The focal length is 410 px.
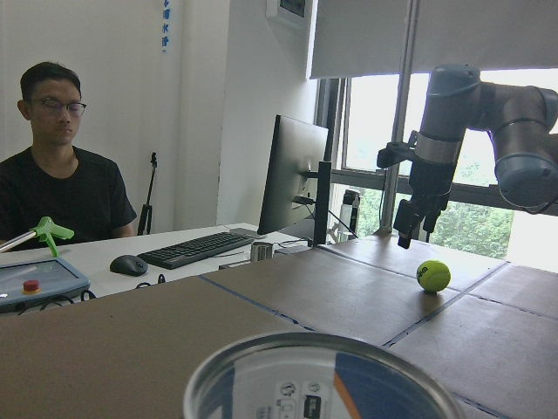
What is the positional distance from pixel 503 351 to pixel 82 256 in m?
1.116

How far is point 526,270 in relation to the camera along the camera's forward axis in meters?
1.092

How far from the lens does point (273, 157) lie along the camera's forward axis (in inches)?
41.98

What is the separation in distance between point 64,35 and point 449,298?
258.7cm

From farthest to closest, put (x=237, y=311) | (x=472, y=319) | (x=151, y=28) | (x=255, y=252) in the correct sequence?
(x=151, y=28), (x=255, y=252), (x=472, y=319), (x=237, y=311)

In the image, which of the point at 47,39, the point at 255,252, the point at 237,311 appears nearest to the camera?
the point at 237,311

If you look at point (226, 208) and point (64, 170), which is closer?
point (64, 170)

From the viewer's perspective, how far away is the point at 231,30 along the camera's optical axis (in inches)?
94.11

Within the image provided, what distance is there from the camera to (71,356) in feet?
1.633

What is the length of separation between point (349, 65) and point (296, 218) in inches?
68.89

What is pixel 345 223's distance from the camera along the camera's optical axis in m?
1.440

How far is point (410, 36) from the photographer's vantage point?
131.0cm

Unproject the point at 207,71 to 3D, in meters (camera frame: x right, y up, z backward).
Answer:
(-0.444, 0.863, -2.489)

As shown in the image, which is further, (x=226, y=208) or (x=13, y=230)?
(x=226, y=208)

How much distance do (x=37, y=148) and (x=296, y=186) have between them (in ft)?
2.992

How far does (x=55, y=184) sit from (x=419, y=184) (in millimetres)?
1251

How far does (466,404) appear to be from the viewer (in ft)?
1.526

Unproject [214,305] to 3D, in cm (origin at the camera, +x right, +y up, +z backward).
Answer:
(-10.9, -15.9, -68.7)

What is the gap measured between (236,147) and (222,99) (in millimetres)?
308

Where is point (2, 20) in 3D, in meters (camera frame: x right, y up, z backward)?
(-1.504, 1.037, -2.180)

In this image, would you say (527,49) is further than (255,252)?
Yes

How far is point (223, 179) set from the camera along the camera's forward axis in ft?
8.286

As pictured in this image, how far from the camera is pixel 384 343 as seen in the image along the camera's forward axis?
60.3 cm
